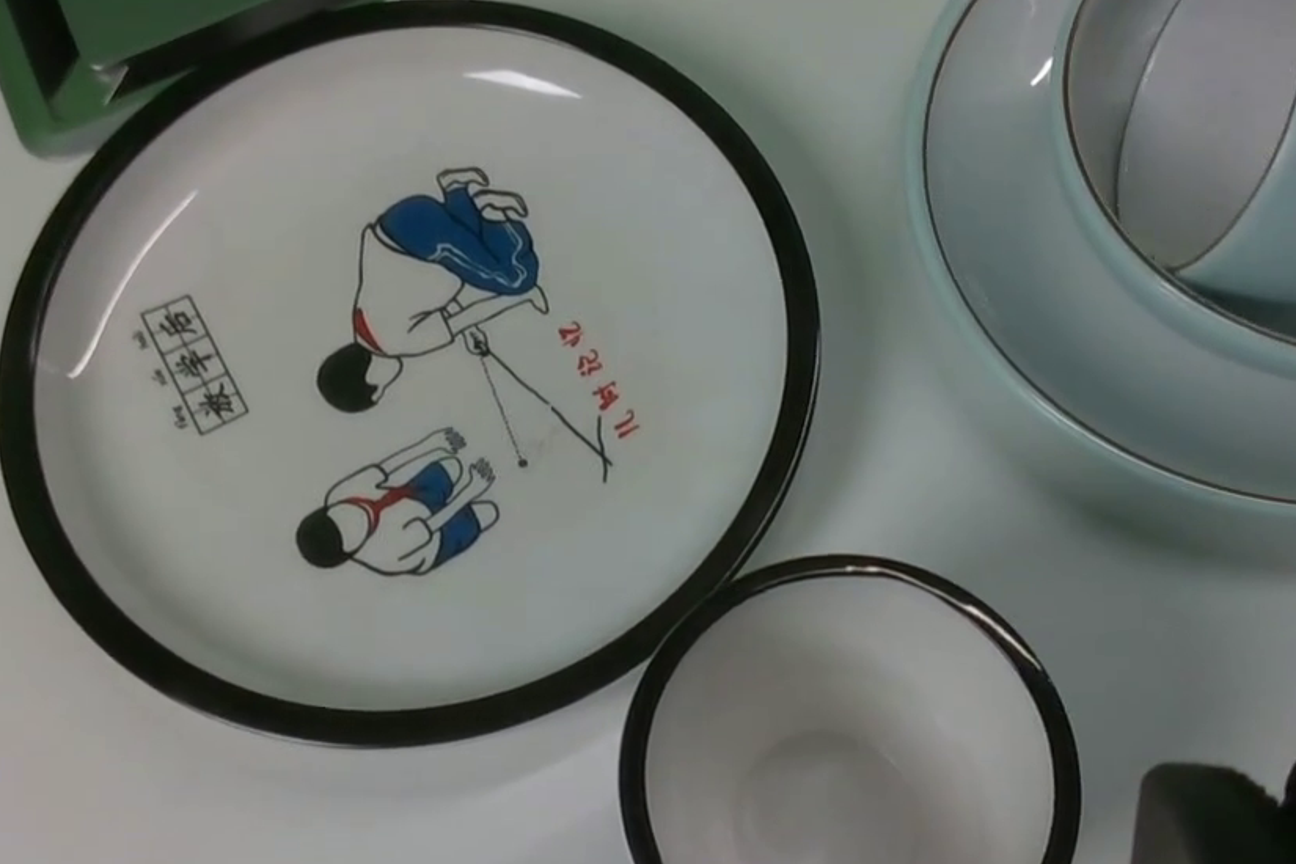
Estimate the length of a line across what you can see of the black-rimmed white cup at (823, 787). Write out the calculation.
Physical size ≈ 7.6 cm
Opposite edges: (619, 787), (1078, 787)
Apparent size = 1078 - 619 = 459 px
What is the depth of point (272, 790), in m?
0.32
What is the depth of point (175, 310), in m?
0.35
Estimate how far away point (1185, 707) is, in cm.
31.5
